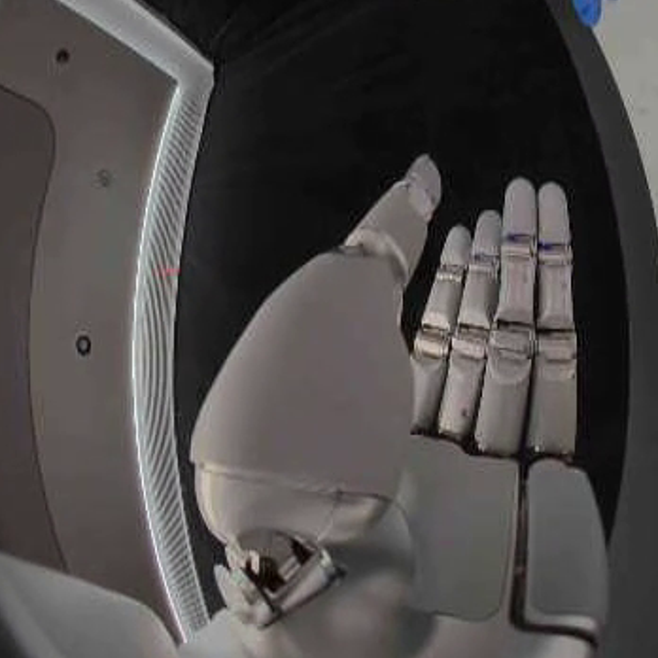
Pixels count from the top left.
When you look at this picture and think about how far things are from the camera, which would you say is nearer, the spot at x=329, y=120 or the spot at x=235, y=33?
the spot at x=329, y=120
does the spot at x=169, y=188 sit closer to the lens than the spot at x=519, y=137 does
no
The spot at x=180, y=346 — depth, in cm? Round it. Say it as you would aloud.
one hundred twenty-seven centimetres
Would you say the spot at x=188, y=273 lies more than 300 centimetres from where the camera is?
no
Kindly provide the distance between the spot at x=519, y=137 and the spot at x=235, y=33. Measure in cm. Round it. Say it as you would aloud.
one hundred eighty-six centimetres
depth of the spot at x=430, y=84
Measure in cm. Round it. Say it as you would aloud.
fifty-seven centimetres
